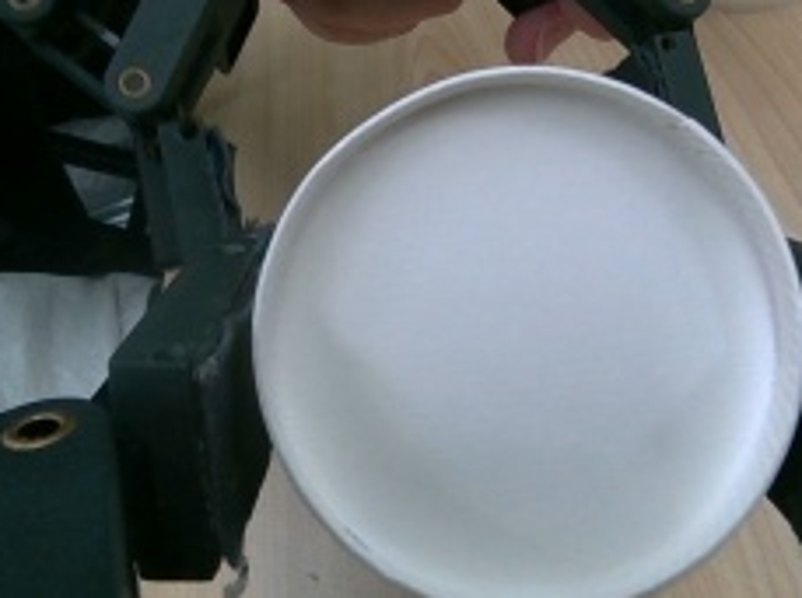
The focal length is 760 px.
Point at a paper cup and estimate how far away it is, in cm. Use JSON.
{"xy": [527, 319], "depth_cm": 7.8}
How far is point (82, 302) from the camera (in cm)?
34.1
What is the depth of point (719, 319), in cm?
7.7
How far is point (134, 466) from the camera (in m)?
0.069
